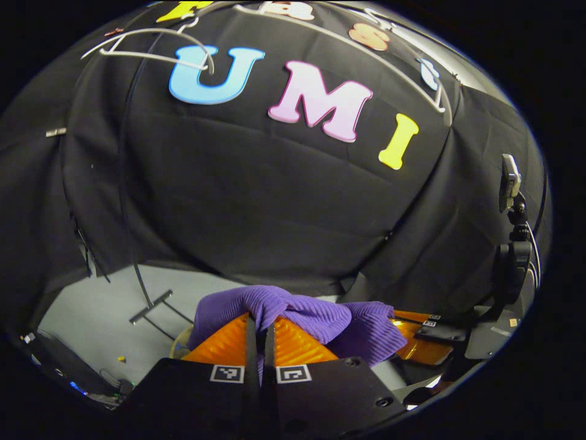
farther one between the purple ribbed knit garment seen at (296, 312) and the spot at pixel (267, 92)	The spot at pixel (267, 92).
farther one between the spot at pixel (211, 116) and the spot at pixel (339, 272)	The spot at pixel (339, 272).
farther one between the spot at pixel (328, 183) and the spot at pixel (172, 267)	The spot at pixel (172, 267).
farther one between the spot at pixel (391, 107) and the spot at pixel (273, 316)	The spot at pixel (391, 107).
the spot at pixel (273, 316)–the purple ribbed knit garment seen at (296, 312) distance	0.021 metres.
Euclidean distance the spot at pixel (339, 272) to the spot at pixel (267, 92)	1.055 metres.
